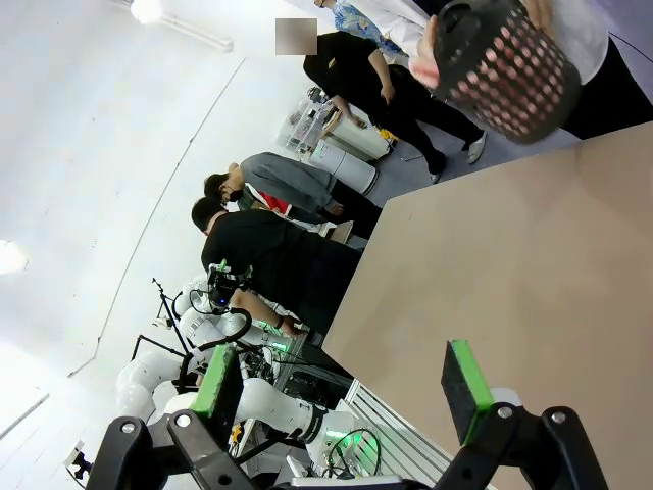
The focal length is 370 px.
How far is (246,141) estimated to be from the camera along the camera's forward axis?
12.205ft

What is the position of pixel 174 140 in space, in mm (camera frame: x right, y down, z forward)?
(-1589, -1159, 3480)

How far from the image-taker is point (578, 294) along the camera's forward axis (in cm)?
45.2

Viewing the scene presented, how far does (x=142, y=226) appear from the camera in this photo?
342.8cm

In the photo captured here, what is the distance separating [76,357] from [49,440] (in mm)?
1187

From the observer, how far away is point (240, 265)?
1.438 m

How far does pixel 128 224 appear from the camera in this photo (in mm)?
3378

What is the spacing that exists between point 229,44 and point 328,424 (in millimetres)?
4008

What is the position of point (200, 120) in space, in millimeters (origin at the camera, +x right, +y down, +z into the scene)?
(-1342, -1378, 3550)

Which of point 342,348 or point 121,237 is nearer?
point 342,348

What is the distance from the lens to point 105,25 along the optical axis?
119.85 inches

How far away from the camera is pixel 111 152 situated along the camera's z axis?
128.44 inches

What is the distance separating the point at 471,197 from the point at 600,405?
59.2cm

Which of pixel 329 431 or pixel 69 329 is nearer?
pixel 329 431

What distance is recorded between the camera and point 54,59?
9.367ft

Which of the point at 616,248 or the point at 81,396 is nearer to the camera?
the point at 616,248

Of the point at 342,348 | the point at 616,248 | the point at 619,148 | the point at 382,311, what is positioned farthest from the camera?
the point at 342,348

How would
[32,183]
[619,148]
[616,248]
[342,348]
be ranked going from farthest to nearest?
1. [32,183]
2. [342,348]
3. [619,148]
4. [616,248]

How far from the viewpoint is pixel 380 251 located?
1187 mm

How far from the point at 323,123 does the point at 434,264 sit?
309.2cm

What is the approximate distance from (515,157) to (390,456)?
2.033 metres

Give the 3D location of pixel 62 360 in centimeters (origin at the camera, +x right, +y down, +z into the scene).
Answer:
(-289.2, 118.0, 315.6)

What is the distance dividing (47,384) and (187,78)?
3.583 metres
